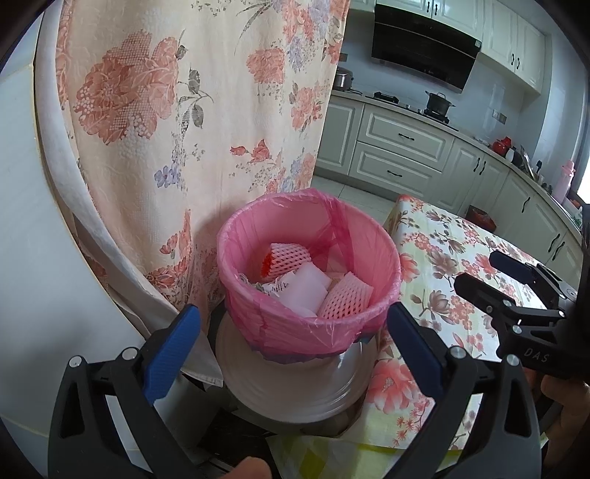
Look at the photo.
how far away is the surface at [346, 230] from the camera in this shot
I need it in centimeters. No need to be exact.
37 cm

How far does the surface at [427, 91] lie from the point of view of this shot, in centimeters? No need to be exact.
133 cm

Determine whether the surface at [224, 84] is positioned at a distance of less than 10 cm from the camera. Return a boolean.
False

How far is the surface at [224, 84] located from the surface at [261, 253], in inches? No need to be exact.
11 in

